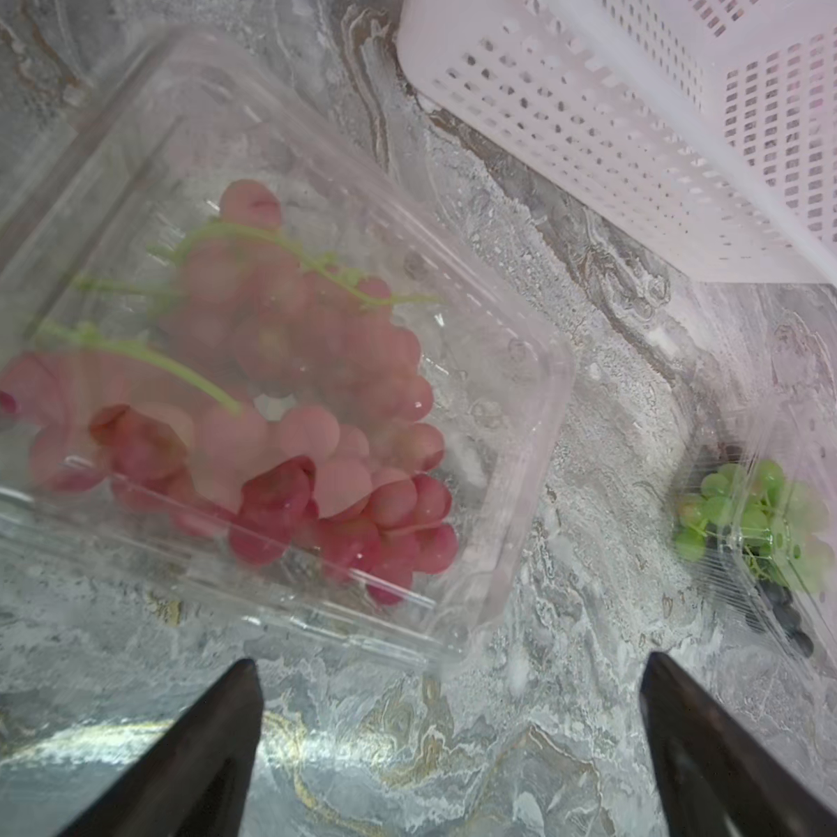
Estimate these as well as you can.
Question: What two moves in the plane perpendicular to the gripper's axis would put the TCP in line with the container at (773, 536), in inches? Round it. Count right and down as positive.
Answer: 8, 4

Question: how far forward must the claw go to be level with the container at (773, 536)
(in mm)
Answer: 165

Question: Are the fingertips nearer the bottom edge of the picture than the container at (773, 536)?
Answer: yep

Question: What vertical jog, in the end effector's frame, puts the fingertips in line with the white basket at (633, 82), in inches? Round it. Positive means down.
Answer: -4

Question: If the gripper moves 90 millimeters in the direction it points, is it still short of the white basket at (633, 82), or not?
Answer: yep

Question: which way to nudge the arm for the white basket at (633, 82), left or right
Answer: right

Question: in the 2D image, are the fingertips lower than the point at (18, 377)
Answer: yep

